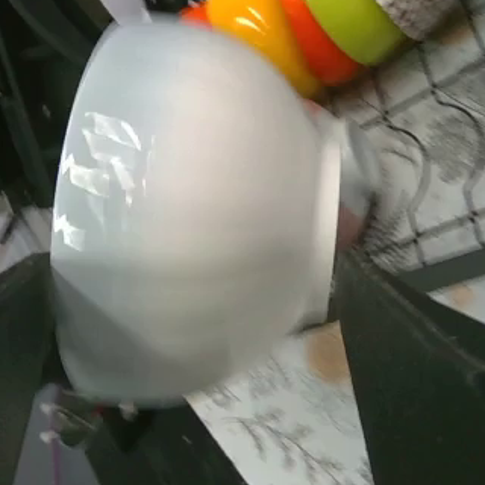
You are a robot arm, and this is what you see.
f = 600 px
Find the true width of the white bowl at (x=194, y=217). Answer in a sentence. The breadth of the white bowl at (x=194, y=217) is about 70 millimetres.
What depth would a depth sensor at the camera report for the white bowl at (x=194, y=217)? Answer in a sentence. Measured from the camera, the white bowl at (x=194, y=217) is 133 millimetres away.
